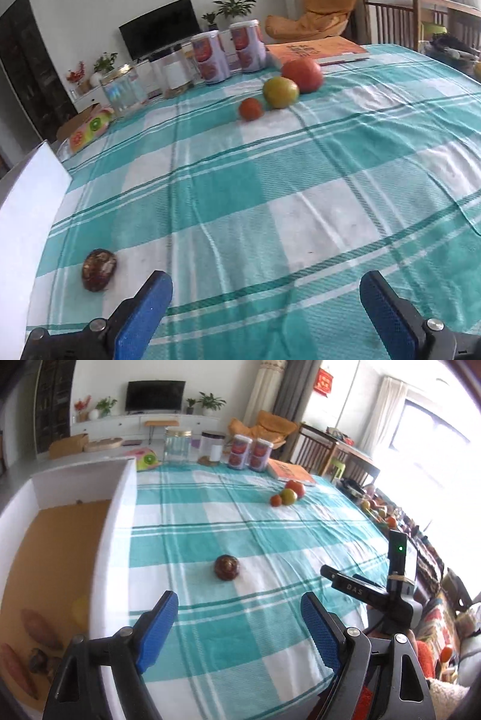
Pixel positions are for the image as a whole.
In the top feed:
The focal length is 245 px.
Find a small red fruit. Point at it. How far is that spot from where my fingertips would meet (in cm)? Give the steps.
Where the fingertips would meet: at (266, 272), depth ≈ 12.9 cm
Small red fruit: at (251, 109), depth ≈ 31.6 cm
Forward = object depth − fingertip depth = 31.6 − 12.9 = 18.7 cm
Right of the fingertips ≈ -1.9 cm
Down from the fingertips ≈ -16.7 cm
Total distance = √(forward² + right² + down²) = √(18.7² + (-1.9)² + (-16.7)²) = 25.1 cm
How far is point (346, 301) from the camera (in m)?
0.148
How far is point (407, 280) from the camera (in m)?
0.145
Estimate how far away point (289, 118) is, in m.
0.308
